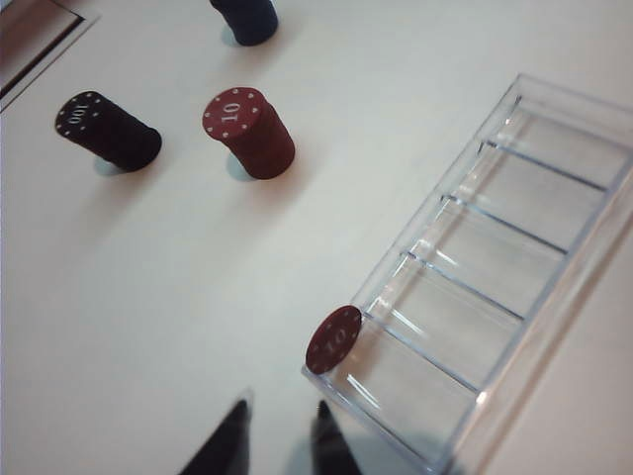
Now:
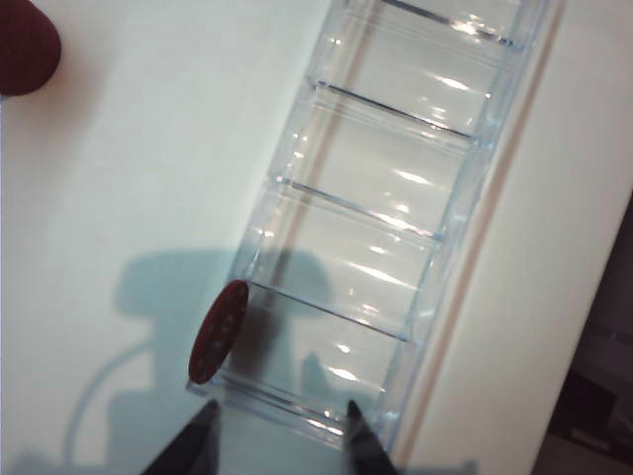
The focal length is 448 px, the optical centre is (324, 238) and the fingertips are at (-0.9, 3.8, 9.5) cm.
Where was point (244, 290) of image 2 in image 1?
[358, 317]
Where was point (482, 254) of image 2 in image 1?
[561, 345]
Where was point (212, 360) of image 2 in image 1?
[324, 358]
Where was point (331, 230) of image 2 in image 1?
[436, 298]
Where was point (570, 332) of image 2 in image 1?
out of view
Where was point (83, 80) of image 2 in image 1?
[300, 178]
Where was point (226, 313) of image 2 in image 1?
[342, 323]
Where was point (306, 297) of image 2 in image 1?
[406, 340]
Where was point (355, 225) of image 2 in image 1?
[454, 299]
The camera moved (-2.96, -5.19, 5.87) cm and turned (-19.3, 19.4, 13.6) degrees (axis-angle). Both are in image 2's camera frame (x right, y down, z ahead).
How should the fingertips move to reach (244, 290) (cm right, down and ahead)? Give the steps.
In image 1: (358, 317)
Lens distortion: small
Corrected for the turn = (358, 317) rotated by (19.3, -19.4, -13.6) degrees = (203, 173)
Parallax in y = 173 - 290 = -117 px
Pixels from centre = 173 - 238 = -65 px
Depth = (focal length * move down - pixels from centre * move ahead) / parallax = (448 * (-5.19) - (-65) * 5.87) / (-117) = (-2325.12 - (-381.55)) / (-117) = -1943.57 / (-117) = 16.6 cm
Right of the camera = (x - centre x) * depth / focal length = (244 - 324) * 16.6 / 448 = -3.0 cm
Down from the camera = (y - centre y) * depth / focal length = (290 - 238) * 16.6 / 448 = 1.9 cm
From the fingertips = (right, down, depth) - fingertips = (-3.0, 1.9, 16.6) - (-0.9, 3.8, 9.5) = (-2.1, -1.9, 7.1) cm
Between the fingers? no
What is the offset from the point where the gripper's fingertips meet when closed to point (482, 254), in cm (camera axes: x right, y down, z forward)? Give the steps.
In image 1: (561, 345)
Lens distortion: small
Corrected for the turn = (561, 345) rotated by (19.3, -19.4, -13.6) degrees = (389, 154)
Parallax in y = 154 - 254 = -100 px
Pixels from centre = 154 - 238 = -84 px
Depth = (focal length * move down - pixels from centre * move ahead) / parallax = (448 * (-5.19) - (-84) * 5.87) / (-100) = (-2325.12 - (-493.08)) / (-100) = -1832.04 / (-100) = 18.3 cm
Right of the camera = (x - centre x) * depth / focal length = (482 - 324) * 18.3 / 448 = 6.5 cm
Down from the camera = (y - centre y) * depth / focal length = (254 - 238) * 18.3 / 448 = 0.7 cm
From the fingertips = (right, down, depth) - fingertips = (6.5, 0.7, 18.3) - (-0.9, 3.8, 9.5) = (7.4, -3.1, 8.8) cm
Between the fingers? no
